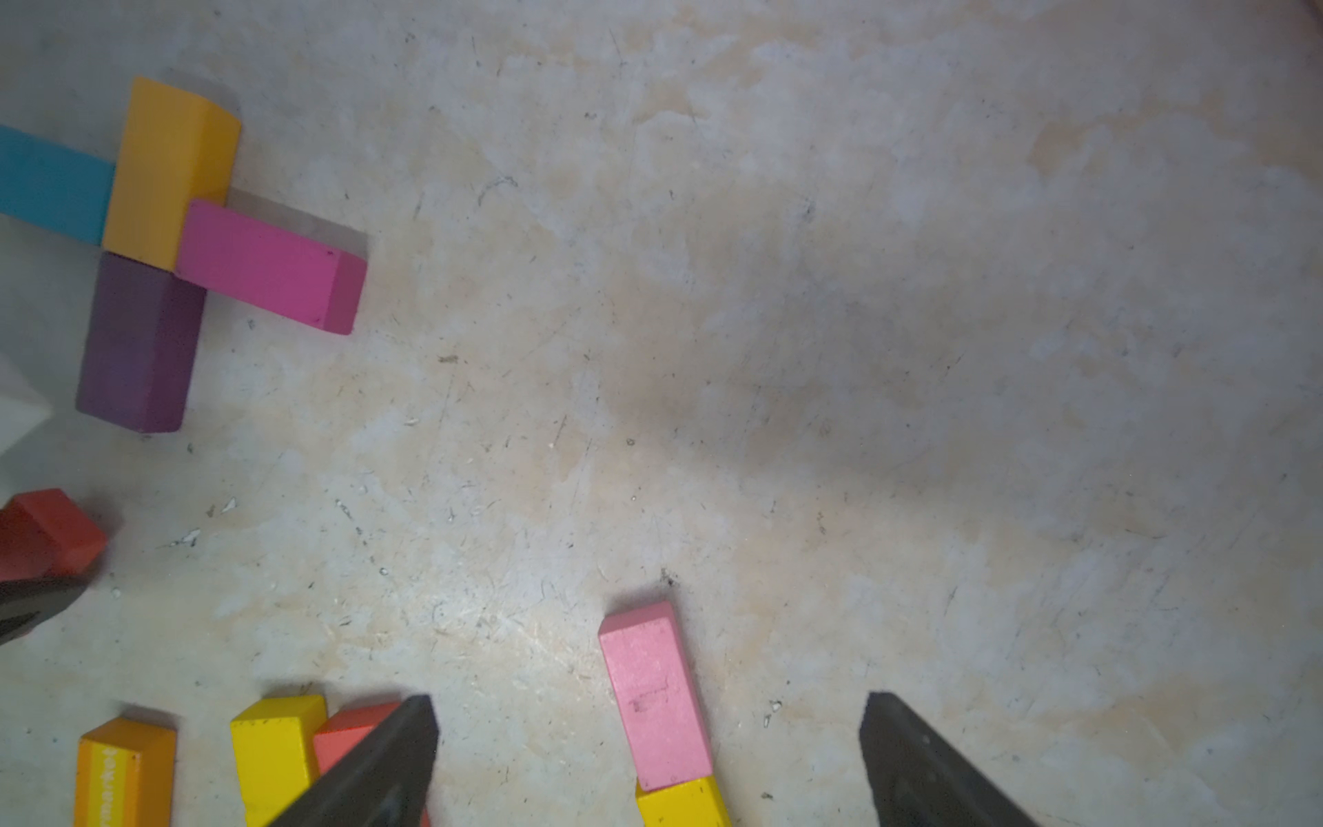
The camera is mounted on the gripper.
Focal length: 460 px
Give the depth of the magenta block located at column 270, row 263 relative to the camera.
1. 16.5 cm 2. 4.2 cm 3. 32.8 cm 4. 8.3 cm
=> 1
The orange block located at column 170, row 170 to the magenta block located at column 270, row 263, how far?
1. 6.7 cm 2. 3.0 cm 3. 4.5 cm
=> 3
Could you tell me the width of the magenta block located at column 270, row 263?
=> 2.7 cm
